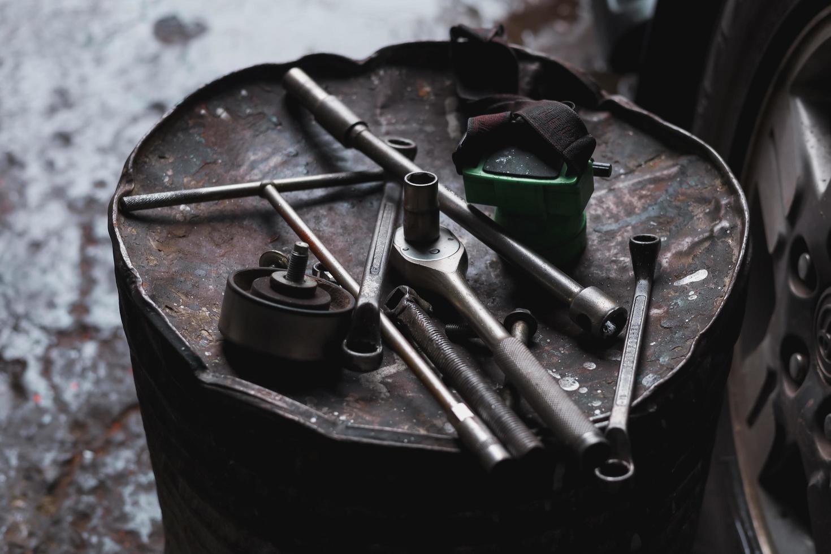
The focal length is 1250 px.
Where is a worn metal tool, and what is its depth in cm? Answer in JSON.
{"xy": [459, 212], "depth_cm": 82.4}
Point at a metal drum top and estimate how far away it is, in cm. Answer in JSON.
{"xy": [346, 222], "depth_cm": 86.4}
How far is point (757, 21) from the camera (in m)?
0.968
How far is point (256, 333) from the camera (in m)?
0.699
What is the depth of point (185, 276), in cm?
78.7
